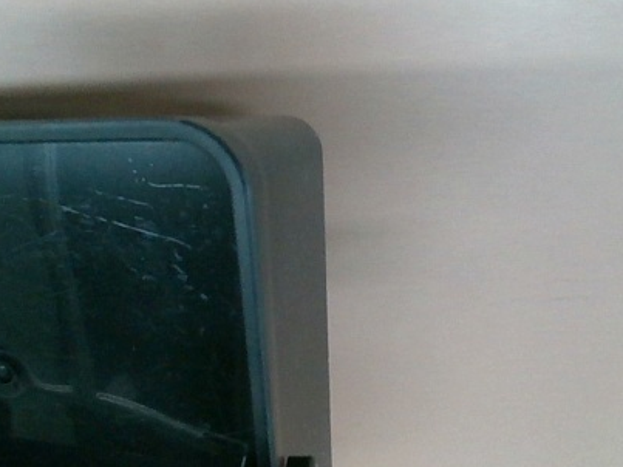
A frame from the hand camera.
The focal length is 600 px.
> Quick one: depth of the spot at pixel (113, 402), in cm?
About 25.4 cm
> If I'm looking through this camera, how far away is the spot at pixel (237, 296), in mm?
About 222 mm
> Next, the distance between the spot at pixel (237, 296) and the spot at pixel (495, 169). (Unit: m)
About 0.148 m
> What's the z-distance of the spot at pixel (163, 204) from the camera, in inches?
About 8.6 in
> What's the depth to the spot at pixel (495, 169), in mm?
About 293 mm
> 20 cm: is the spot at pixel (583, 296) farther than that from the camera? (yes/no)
Yes
